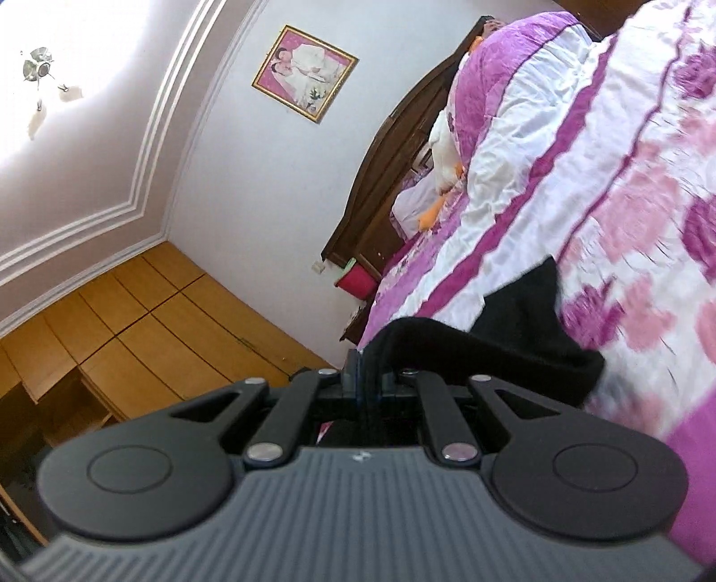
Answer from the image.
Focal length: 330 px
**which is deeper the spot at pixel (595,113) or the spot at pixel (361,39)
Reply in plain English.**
That would be the spot at pixel (361,39).

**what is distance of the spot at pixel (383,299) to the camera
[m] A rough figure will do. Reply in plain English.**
Roughly 1.7 m from the viewpoint.

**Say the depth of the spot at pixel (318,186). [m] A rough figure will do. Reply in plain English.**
Maybe 2.4 m.

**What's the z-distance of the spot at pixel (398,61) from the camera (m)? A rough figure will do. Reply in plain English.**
1.9 m from the camera.

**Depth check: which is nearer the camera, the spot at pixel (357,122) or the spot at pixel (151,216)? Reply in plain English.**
The spot at pixel (357,122).

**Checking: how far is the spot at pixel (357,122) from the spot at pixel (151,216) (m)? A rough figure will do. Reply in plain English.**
It's about 2.1 m.

